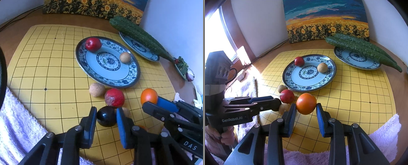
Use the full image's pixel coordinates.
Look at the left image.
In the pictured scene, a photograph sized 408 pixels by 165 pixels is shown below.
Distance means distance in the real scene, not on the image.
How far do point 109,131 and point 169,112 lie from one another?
91 millimetres

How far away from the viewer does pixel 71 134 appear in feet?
0.224

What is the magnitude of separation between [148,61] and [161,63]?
0.095m

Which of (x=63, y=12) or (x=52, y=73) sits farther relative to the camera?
(x=63, y=12)

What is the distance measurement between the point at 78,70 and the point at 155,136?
15.2cm

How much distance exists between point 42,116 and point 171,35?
0.680 meters

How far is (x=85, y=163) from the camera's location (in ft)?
0.279

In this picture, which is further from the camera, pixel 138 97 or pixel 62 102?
pixel 138 97

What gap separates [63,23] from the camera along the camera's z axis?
0.246 m

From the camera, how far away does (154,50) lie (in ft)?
0.936

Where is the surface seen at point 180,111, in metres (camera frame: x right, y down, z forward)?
(0.142, 0.052, 0.123)

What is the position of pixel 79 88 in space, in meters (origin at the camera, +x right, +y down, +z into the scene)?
(-0.035, 0.010, 0.149)

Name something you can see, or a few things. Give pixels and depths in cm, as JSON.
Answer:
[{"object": "red fruit", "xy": [114, 98], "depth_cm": 13.3}, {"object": "red apple", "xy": [93, 44], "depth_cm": 17.9}, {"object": "black plum", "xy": [106, 118], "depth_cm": 11.4}, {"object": "tan ball", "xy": [124, 57], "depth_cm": 20.2}, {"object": "yellow grid mat", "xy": [47, 66], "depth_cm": 14.8}, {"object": "tan round fruit", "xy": [96, 90], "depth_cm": 13.5}]

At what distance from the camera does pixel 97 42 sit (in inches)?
7.16

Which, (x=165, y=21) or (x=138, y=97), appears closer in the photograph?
(x=138, y=97)

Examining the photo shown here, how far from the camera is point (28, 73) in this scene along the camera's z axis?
0.127 meters

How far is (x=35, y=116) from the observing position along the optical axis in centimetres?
10.2

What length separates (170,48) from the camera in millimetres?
463
